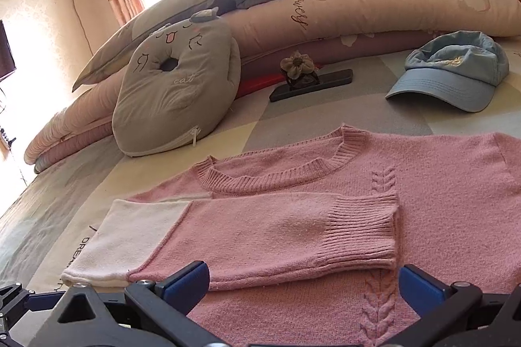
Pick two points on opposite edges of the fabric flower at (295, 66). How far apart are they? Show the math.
Physical size ≈ 5.3 cm
Endpoints: (286, 73), (310, 57)
Apparent size = √((310 − 286)² + (73 − 57)²) = 29 px
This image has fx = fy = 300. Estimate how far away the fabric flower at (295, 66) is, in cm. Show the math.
Distance = focal length × physical size / apparent size = 300 × 5.3 / 29 = 54.8 cm
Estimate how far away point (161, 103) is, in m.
0.499
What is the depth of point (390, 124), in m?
0.350
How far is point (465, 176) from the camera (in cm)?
22.9
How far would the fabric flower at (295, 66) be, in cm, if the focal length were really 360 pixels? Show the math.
Distance = focal length × physical size / apparent size = 360 × 5.3 / 29 = 65.8 cm
